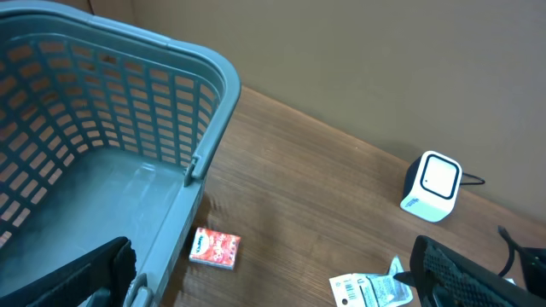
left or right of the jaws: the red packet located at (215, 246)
Aligning the TCP with the red packet located at (215, 246) requires a shift to the left.

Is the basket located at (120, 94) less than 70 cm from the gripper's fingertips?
yes

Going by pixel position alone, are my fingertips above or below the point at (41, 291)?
In the camera image, the fingertips are above the point at (41, 291).

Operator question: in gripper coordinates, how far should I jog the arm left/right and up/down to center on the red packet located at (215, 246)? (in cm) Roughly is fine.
To line the gripper up with the red packet located at (215, 246) in its own frame, it should move 9 cm left and 26 cm down.

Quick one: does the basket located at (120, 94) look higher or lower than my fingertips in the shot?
In the shot, the basket located at (120, 94) appears higher than the fingertips.

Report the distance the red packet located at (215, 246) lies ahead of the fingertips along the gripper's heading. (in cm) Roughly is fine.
The along-axis distance from the fingertips to the red packet located at (215, 246) works out to 27 cm.

